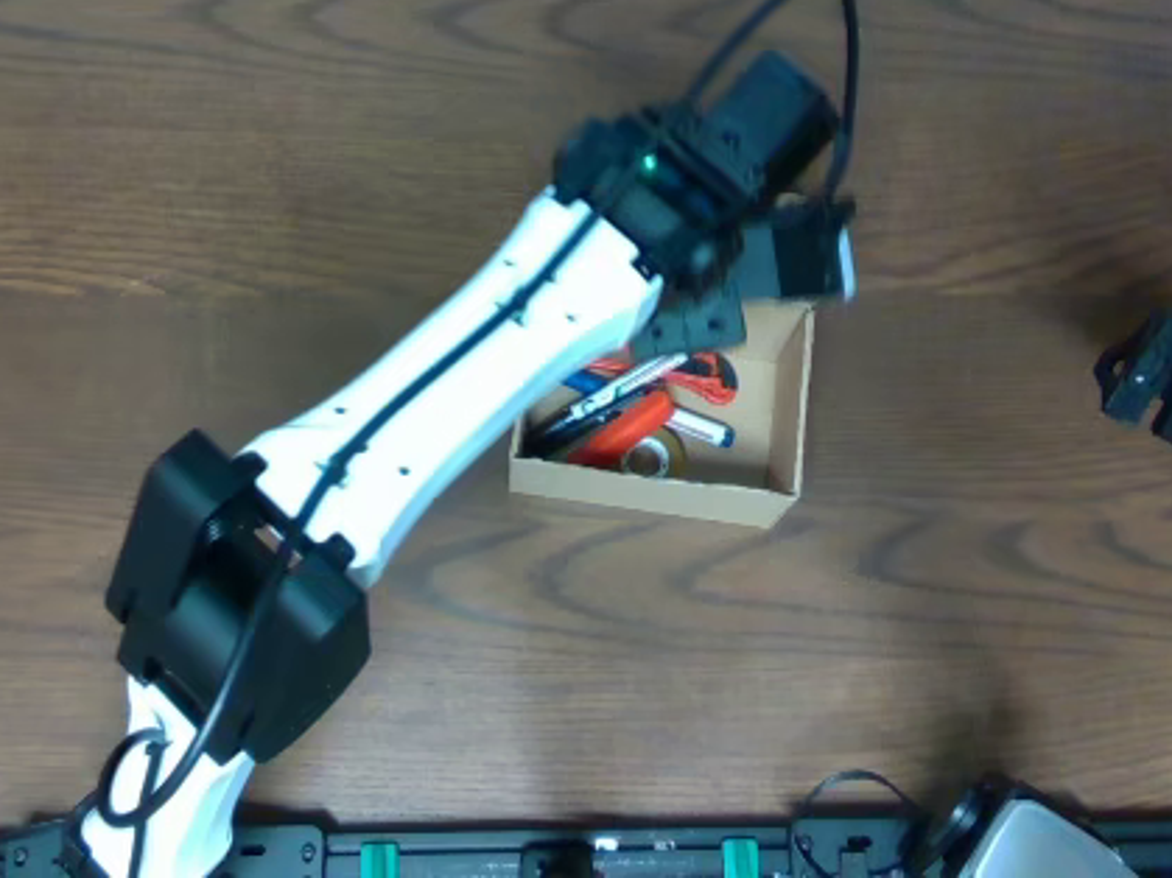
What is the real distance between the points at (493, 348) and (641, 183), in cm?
10.0
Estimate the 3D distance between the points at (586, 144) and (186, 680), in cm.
27.0
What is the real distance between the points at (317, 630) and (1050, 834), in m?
0.412
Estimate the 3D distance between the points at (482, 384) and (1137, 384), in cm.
40.8
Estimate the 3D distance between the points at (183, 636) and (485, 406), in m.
0.148
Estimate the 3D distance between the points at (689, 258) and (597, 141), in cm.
6.3
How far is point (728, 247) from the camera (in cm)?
53.5
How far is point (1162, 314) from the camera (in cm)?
69.3
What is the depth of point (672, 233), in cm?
52.1
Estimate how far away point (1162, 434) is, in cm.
67.9
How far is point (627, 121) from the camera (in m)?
0.543
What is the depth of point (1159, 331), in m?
0.693
